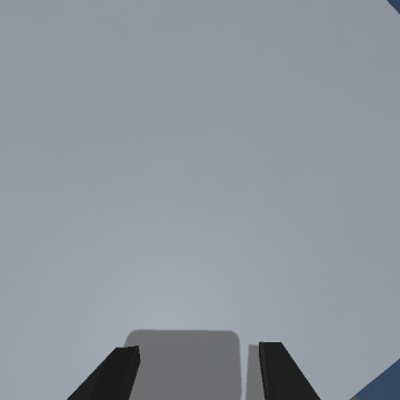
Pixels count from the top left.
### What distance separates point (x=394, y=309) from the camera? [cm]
14.7 cm

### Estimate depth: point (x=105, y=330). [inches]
5.4 in

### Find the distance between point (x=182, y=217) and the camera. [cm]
15.7 cm

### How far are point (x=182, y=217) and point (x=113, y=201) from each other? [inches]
1.2 in

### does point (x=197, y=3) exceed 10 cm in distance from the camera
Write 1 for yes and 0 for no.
1

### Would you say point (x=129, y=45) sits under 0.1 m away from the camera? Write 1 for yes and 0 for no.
0

